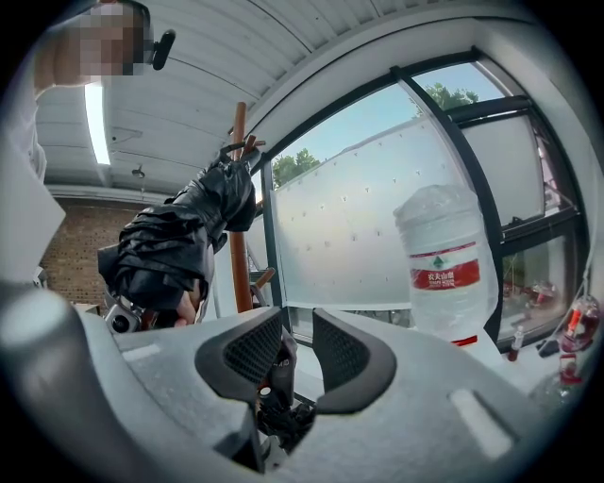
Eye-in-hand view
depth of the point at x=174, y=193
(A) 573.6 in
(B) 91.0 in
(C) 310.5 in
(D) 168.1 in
B
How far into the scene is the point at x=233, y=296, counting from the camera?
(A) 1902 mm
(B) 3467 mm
A
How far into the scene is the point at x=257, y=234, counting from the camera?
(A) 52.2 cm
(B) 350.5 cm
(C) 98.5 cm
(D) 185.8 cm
D
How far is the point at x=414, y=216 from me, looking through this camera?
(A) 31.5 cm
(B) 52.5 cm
A
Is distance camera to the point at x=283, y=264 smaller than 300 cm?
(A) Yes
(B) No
A
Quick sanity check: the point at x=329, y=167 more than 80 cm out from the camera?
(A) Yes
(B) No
A
